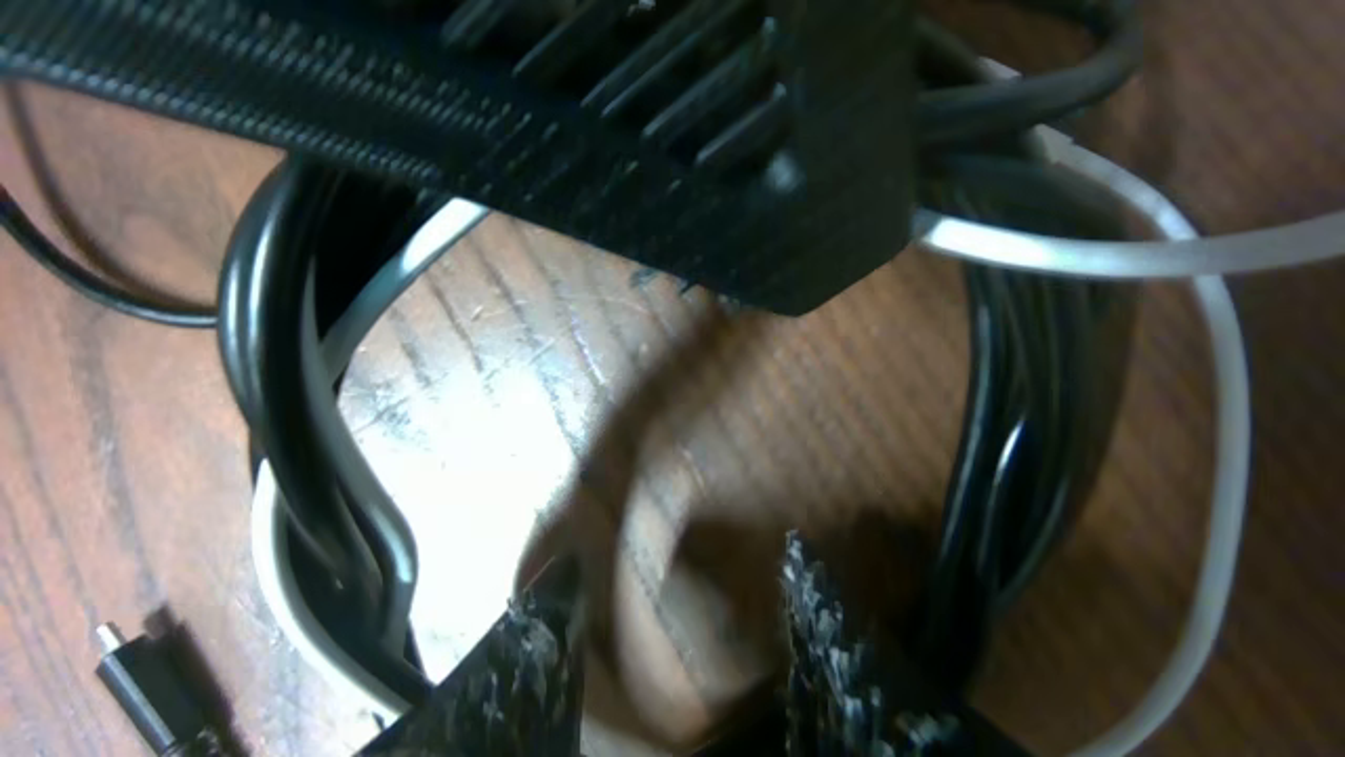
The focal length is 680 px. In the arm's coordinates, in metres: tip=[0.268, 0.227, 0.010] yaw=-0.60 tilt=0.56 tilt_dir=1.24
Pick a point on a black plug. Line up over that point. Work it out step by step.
Black plug: at (141, 680)
Where the gripper would land: (687, 594)
Error right in the image ~ -0.109 m
Error up in the image ~ -0.021 m
Image right, in the arm's axes = (cos(yaw), sin(yaw)) = (cos(-0.60), sin(-0.60)) = (0.825, -0.565)
Image up, in the arm's axes = (-sin(yaw), cos(yaw)) = (0.565, 0.825)
Move = error right * image right + error up * image up = -0.109 * (0.825, -0.565) + (-0.021) * (0.565, 0.825) = (-0.102, 0.044) m
Goal = tip + move = (0.268, 0.227) + (-0.102, 0.044) = (0.166, 0.271) m
Distance to move = sqrt((-0.102)**2 + 0.044**2) = 0.111 m
Lined up to begin with (within 0.02 m)? 0.111 >= 0.02, so no
